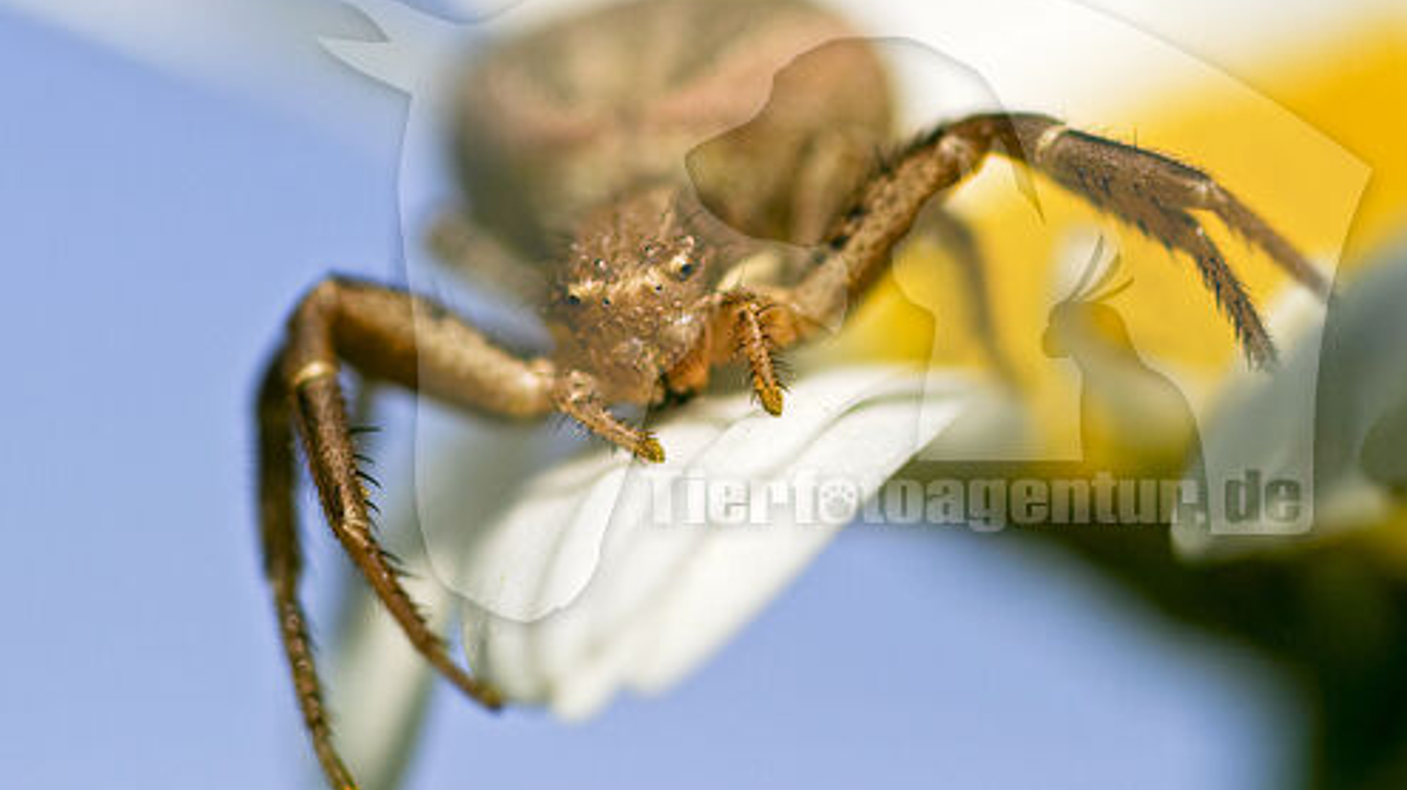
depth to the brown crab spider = 1.3 in
